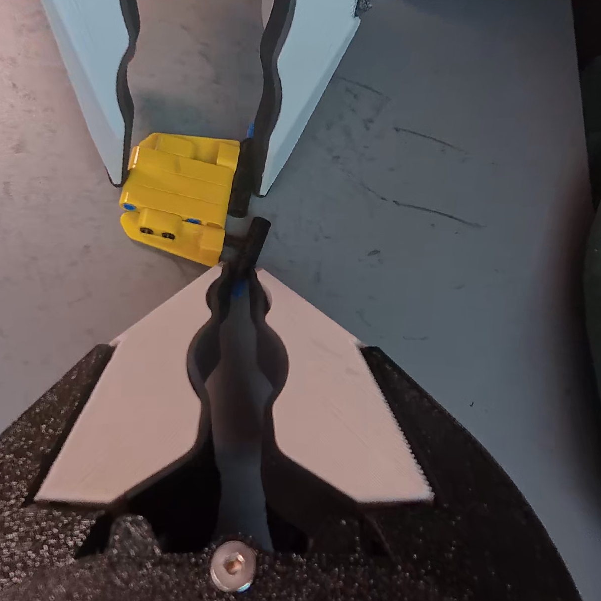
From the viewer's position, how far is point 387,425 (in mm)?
79

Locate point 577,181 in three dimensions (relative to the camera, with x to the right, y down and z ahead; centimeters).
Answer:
(13.4, -5.7, 22.3)

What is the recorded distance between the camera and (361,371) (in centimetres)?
9.2

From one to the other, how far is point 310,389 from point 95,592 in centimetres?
5.1

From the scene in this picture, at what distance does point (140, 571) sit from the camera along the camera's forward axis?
1.87 inches

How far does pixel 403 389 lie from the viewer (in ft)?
0.29

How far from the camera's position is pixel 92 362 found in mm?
85

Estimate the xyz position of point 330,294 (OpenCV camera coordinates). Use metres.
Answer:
(0.010, -0.001, 0.165)

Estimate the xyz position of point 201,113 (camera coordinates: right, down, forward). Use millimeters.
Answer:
(-43, -77, 165)

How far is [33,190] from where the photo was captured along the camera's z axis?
13.5cm

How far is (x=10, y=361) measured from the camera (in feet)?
0.39

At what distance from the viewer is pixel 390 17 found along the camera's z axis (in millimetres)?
211

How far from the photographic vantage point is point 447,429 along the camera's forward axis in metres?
0.08
